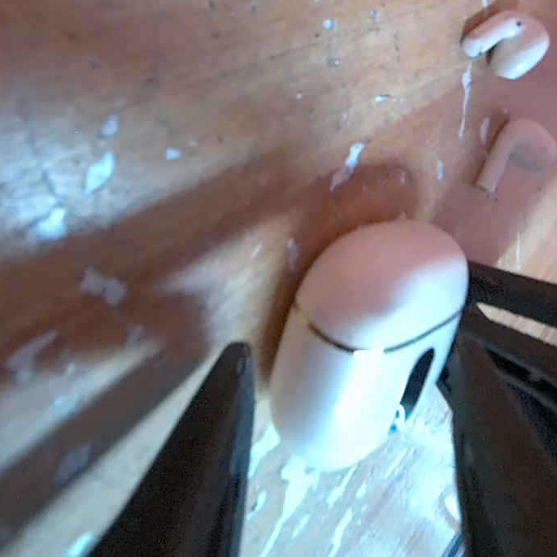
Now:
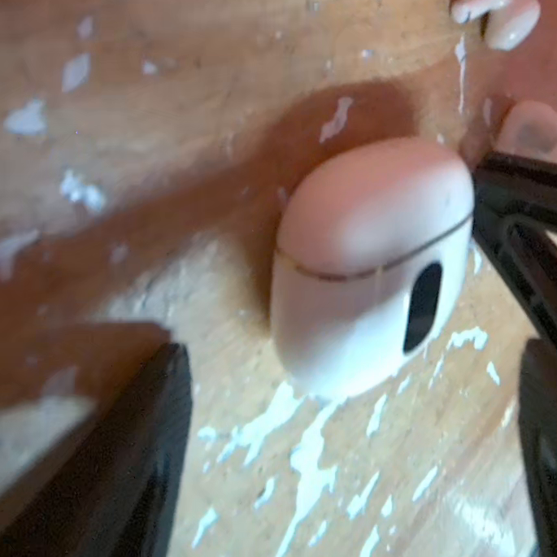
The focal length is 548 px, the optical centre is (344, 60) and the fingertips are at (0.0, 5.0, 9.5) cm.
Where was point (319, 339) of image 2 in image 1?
[322, 404]
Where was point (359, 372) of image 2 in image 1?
[350, 445]
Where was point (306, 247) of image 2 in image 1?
[318, 309]
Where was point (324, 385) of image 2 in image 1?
[316, 452]
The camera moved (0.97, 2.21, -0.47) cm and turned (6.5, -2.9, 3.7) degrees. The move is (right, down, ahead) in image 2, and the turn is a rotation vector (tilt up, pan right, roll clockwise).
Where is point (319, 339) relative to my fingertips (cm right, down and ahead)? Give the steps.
Match in image 1: (322, 404)
Lens distortion: small
Corrected for the turn = (322, 404) rotated by (-6.5, 2.9, -3.7) degrees = (375, 498)
Disparity in y = 498 - 339 = 159 px
Pixels from centre = 498 - 60 = 438 px
Depth = (focal length * move down - pixels from centre * move ahead) / disparity = (548 * 2.21 - 438 * (-0.47)) / 159 = (1211.08 - (-205.86)) / 159 = 1416.94 / 159 = 8.9 cm
Right of the camera ≈ -0.4 cm
Down from the camera ≈ 4.3 cm
From the fingertips = (right, down, depth) - fingertips = (-0.4, 4.3, 8.9) - (0.0, 5.0, 9.5) = (-0.4, -0.7, -0.6) cm
Between the fingers? yes
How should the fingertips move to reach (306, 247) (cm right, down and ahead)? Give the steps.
Match in image 1: (318, 309)
Lens distortion: small
Corrected for the turn = (318, 309) rotated by (-6.5, 2.9, -3.7) degrees = (364, 389)
Disparity in y = 389 - 247 = 142 px
Pixels from centre = 389 - 60 = 329 px
Depth = (focal length * move down - pixels from centre * move ahead) / disparity = (548 * 2.21 - 329 * (-0.47)) / 142 = (1211.08 - (-154.63)) / 142 = 1365.71 / 142 = 9.6 cm
Right of the camera ≈ -0.7 cm
Down from the camera ≈ 3.1 cm
From the fingertips = (right, down, depth) - fingertips = (-0.7, 3.1, 9.6) - (0.0, 5.0, 9.5) = (-0.7, -1.9, 0.1) cm
Between the fingers? maybe
